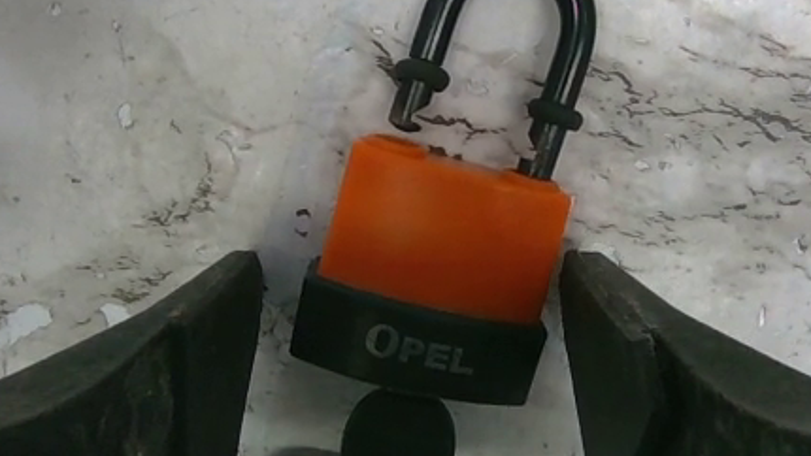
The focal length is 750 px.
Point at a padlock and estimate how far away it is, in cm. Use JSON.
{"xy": [425, 293], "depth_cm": 13.1}
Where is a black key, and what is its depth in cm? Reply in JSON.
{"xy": [398, 436], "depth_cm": 14.3}
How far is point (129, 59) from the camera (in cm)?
14.3
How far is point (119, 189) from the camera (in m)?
0.149
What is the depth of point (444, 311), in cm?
13.1
